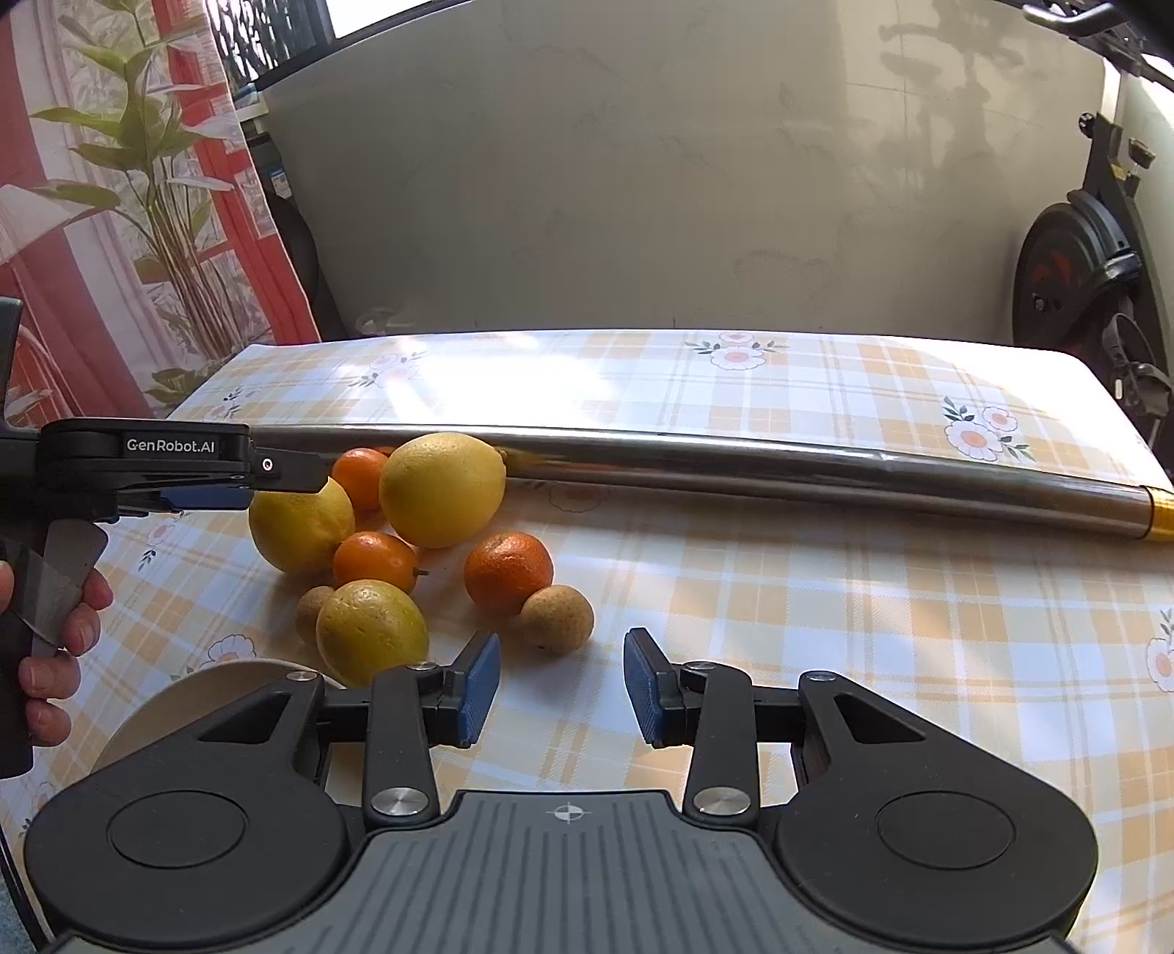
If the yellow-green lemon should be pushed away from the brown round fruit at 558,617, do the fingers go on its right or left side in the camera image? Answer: Right.
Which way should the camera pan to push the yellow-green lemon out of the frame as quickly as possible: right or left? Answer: Right.
